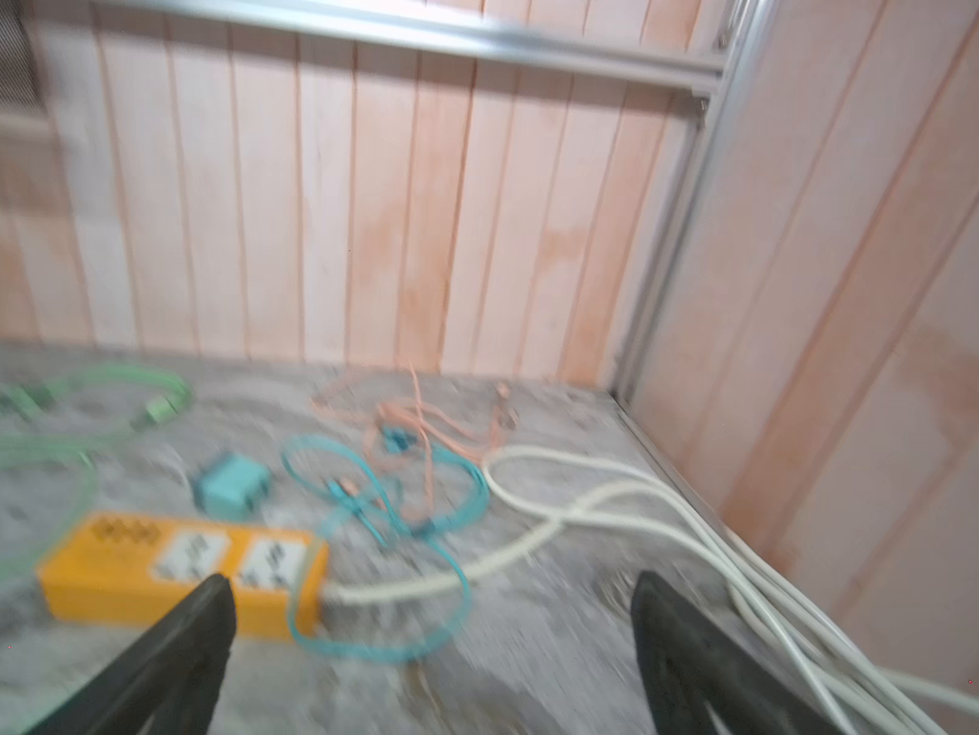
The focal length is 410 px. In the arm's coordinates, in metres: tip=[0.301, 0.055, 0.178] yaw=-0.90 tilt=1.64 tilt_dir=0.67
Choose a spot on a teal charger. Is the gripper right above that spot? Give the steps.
Teal charger: pixel (232, 483)
Going straight down, the gripper lands: below the picture
Error right in the picture ≈ -0.154 m
Error up in the picture ≈ 0.204 m
Picture right, in the arm's axes = (cos(yaw), sin(yaw)) = (cos(-0.90), sin(-0.90)) = (0.622, -0.783)
Picture up, in the arm's axes = (-sin(yaw), cos(yaw)) = (0.783, 0.622)
Move = error right * picture right + error up * picture up = -0.154 * (0.622, -0.783) + 0.204 * (0.783, 0.622) = (0.064, 0.247) m
Target = tip + move = (0.301, 0.055) + (0.064, 0.247) = (0.365, 0.302) m
Length of the move = sqrt(0.064^2 + 0.247^2) = 0.255 m
Lined up (within 0.02 m)? 0.255 >= 0.02, so no
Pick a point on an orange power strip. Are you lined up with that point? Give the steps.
Orange power strip: pixel (130, 562)
Going straight down, the gripper lands: below the picture
Error right in the picture ≈ -0.181 m
Error up in the picture ≈ 0.124 m
Picture right, in the arm's axes = (cos(yaw), sin(yaw)) = (cos(-0.90), sin(-0.90)) = (0.622, -0.783)
Picture up, in the arm's axes = (-sin(yaw), cos(yaw)) = (0.783, 0.622)
Move = error right * picture right + error up * picture up = -0.181 * (0.622, -0.783) + 0.124 * (0.783, 0.622) = (-0.015, 0.219) m
Target = tip + move = (0.301, 0.055) + (-0.015, 0.219) = (0.286, 0.274) m
Length of the move = sqrt((-0.015)^2 + 0.219^2) = 0.220 m
Lined up (within 0.02 m)? 0.220 >= 0.02, so no
